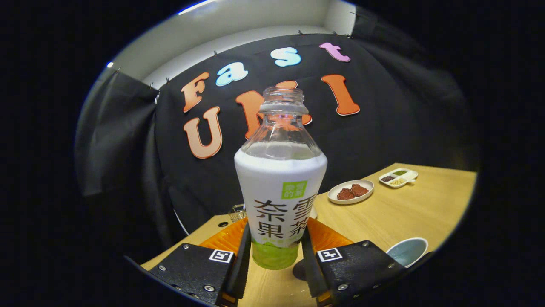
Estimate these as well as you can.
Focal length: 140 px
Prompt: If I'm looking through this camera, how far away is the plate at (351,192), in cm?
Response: Estimated at 47.1 cm.

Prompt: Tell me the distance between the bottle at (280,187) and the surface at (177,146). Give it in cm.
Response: 95.3 cm or so.

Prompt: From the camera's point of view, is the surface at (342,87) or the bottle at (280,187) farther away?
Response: The surface at (342,87), it's more distant.

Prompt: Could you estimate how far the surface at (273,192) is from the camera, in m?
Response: 0.073 m or so.

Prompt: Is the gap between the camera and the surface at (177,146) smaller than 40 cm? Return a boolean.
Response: false

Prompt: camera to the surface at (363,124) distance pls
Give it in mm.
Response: It's about 643 mm away.

